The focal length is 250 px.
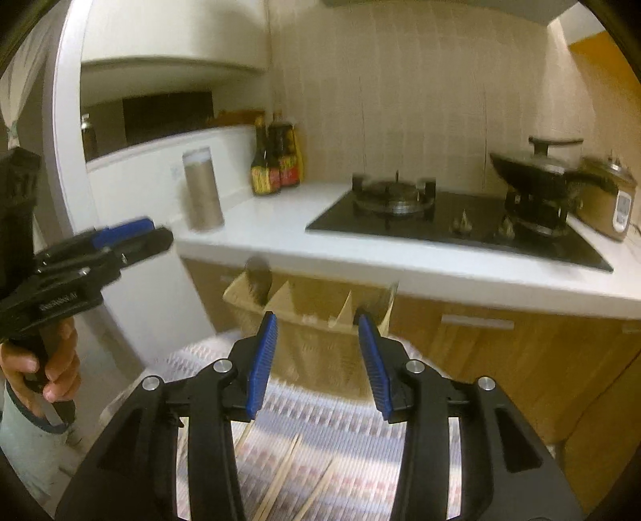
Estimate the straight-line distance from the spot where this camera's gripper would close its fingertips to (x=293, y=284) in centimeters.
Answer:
17.7

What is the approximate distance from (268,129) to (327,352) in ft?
2.514

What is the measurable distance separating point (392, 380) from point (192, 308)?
0.690 metres

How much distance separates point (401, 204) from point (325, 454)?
1.707 ft

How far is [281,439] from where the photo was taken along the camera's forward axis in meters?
0.237

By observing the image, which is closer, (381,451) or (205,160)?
(381,451)

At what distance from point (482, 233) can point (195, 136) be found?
0.733 meters

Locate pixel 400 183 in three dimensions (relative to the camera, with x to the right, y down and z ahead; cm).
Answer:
(21.5, -20.5, 61.1)

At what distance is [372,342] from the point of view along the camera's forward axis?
9.2cm

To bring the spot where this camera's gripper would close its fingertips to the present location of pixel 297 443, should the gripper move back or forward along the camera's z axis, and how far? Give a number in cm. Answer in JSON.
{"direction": "forward", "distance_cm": 10.2}

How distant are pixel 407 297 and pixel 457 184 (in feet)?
1.972

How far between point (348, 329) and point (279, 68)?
1011 millimetres

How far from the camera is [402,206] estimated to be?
0.543 metres

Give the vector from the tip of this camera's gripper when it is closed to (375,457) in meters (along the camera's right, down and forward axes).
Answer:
(0.061, 0.182, 0.074)

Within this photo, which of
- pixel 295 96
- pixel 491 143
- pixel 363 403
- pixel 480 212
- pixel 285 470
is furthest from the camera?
pixel 295 96

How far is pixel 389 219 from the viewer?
49.7 centimetres

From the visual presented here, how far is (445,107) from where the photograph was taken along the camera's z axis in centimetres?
62.7

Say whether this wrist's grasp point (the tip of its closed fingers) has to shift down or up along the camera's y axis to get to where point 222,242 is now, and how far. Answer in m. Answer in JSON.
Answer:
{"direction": "up", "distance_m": 0.074}

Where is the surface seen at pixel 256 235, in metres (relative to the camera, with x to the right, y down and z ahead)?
(-0.130, -0.052, 0.497)

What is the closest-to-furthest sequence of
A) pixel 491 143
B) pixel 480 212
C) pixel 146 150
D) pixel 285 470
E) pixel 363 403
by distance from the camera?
pixel 285 470 < pixel 363 403 < pixel 146 150 < pixel 480 212 < pixel 491 143

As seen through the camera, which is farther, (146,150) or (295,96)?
(295,96)

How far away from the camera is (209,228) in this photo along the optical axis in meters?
0.534

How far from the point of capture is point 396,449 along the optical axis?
0.206 meters

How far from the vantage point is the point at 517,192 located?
458 mm

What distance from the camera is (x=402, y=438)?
21.7 cm

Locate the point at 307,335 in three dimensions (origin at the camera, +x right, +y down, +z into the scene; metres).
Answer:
(-0.012, 0.072, 0.231)

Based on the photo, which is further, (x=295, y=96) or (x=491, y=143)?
(x=295, y=96)
